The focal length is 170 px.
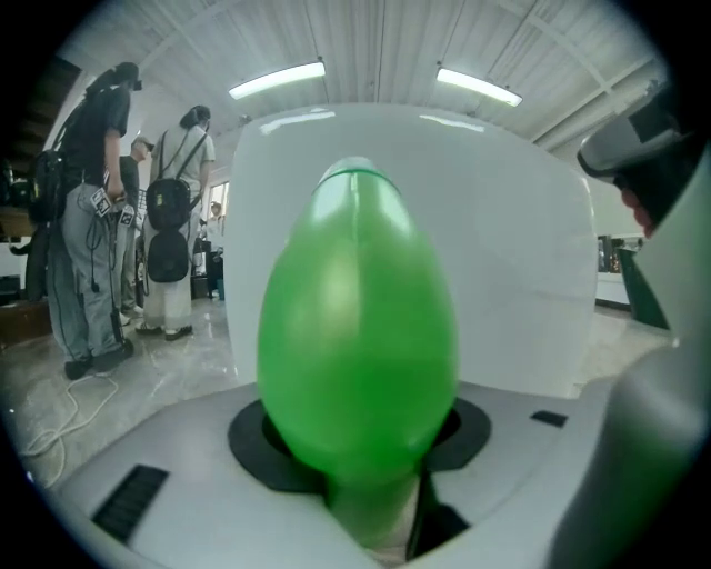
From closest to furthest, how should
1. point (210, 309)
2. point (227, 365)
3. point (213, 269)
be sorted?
point (227, 365) → point (210, 309) → point (213, 269)

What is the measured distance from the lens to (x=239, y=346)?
18.3 centimetres

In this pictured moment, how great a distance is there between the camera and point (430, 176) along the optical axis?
0.504 ft

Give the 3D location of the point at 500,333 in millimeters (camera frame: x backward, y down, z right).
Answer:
(-165, 61, 176)

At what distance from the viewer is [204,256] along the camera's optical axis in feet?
6.711

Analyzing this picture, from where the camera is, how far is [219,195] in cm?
308.9

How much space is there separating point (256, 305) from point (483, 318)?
0.265 meters

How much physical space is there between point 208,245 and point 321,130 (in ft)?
9.735

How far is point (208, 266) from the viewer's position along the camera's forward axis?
2.100 meters

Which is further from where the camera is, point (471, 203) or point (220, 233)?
point (220, 233)

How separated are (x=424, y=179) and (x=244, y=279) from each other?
23.0 cm

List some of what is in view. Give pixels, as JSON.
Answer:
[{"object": "cleaner bottle", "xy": [357, 335]}]

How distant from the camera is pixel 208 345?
2.272 feet

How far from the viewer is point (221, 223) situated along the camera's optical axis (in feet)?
7.217

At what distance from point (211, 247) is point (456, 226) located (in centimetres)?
319.4

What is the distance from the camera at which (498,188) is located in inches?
5.89

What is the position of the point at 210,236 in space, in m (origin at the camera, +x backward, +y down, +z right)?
(-2.156, -0.794, -2.404)

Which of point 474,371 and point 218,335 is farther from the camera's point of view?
point 218,335
